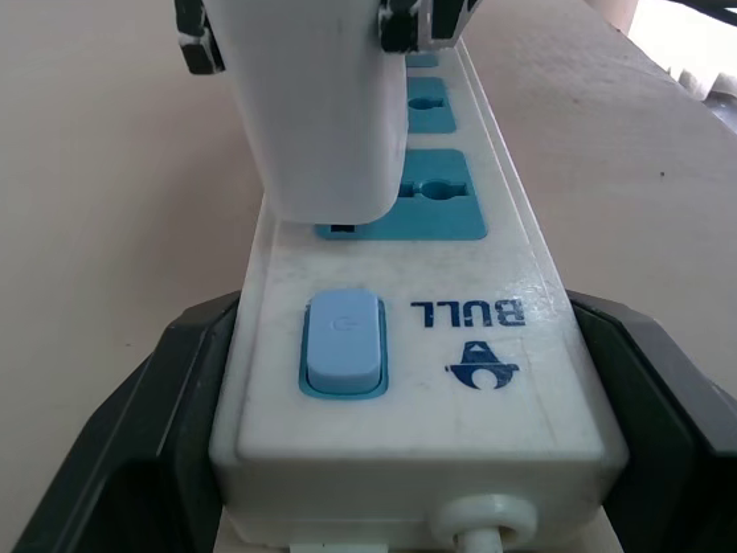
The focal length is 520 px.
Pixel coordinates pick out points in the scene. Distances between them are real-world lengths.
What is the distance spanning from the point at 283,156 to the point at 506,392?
5.0cm

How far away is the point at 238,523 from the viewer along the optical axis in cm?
8.2

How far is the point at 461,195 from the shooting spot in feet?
0.385

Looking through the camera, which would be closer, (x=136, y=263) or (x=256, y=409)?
(x=256, y=409)

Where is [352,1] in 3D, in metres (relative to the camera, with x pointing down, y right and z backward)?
(-0.035, -0.002, -0.066)

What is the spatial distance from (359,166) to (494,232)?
3.4cm

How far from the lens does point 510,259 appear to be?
99mm

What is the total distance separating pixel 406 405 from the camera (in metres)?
0.076

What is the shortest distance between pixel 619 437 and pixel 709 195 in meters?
0.135

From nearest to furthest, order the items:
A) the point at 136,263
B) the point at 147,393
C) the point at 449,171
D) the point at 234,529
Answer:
the point at 147,393 → the point at 234,529 → the point at 449,171 → the point at 136,263

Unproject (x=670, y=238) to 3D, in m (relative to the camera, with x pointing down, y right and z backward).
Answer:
(-0.011, 0.089, -0.157)

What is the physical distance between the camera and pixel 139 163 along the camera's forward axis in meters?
0.185

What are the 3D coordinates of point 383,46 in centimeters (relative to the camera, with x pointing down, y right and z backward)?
(-3.1, 0.2, -7.1)

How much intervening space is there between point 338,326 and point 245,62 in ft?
0.136

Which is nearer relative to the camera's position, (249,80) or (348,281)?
(249,80)

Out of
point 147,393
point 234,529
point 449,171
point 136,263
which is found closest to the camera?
point 147,393

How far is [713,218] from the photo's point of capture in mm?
163

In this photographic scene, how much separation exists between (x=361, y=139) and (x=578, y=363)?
4.8cm

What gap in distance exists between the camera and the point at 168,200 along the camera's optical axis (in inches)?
6.65

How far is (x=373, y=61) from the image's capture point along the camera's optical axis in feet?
0.240

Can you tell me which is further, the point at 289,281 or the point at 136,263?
the point at 136,263

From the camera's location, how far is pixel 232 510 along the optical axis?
0.257 ft

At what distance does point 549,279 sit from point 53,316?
0.120 meters
